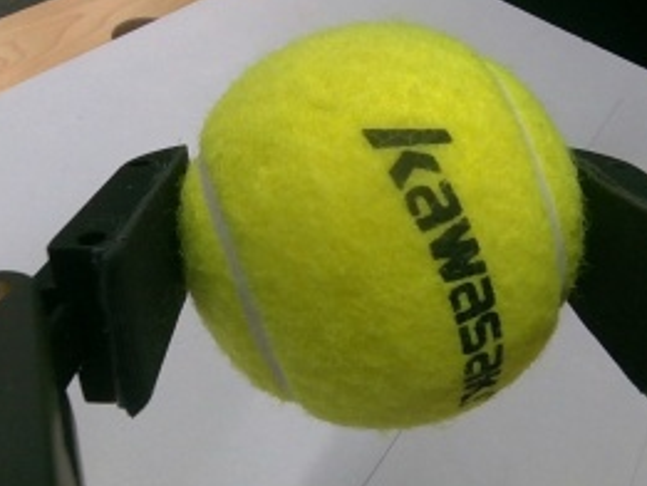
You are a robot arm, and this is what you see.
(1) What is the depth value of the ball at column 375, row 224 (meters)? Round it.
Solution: 0.06 meters
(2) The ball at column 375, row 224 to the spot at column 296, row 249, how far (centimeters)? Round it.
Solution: 1 centimeter
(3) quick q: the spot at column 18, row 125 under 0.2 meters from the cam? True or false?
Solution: false
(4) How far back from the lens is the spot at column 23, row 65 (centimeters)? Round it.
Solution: 38 centimeters
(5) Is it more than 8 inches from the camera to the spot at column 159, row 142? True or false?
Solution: true
